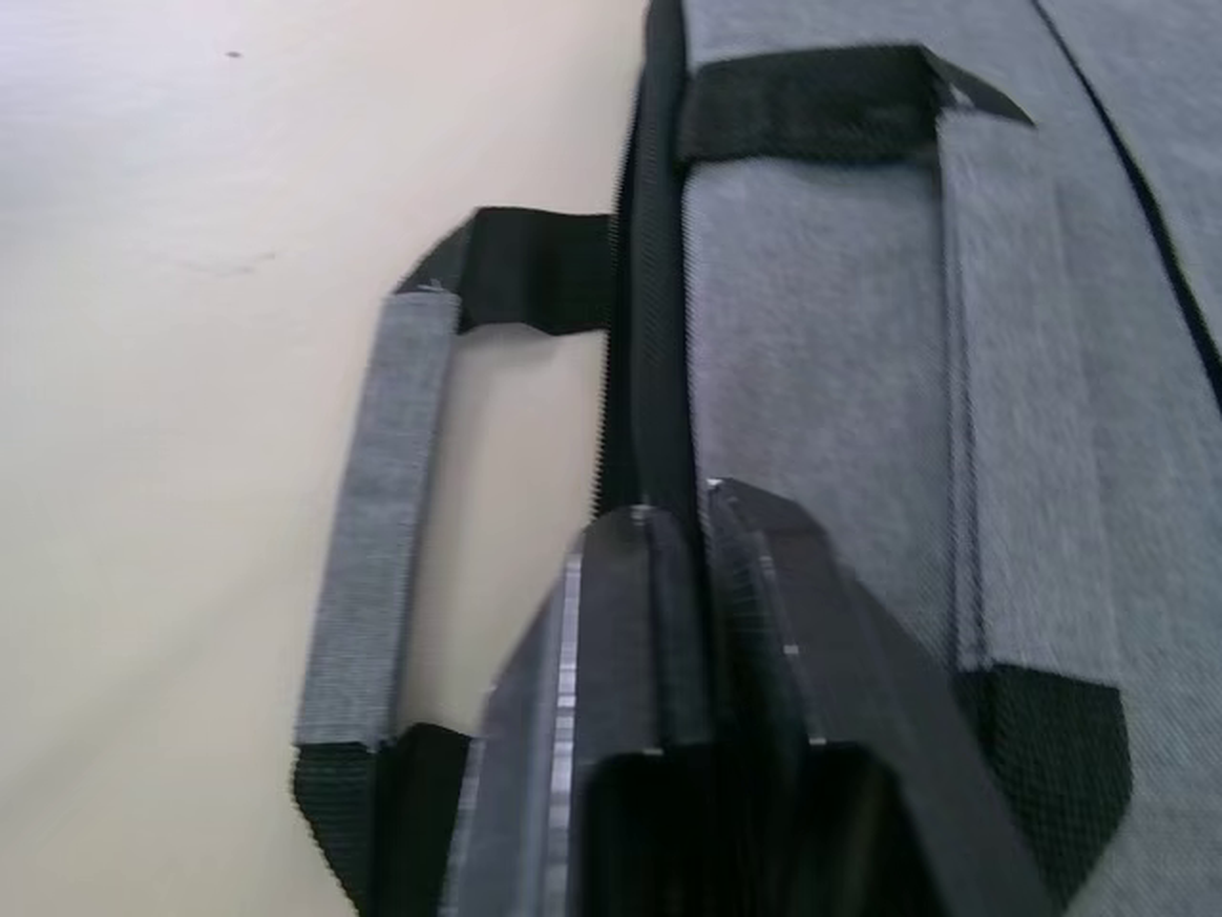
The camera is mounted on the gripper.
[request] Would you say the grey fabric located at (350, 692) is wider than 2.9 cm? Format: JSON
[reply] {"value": false}
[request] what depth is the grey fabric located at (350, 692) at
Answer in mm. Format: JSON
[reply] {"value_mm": 105}
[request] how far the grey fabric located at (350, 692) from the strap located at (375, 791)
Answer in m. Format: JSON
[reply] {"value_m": 0.014}
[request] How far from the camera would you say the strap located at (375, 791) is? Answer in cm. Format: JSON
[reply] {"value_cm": 9.8}
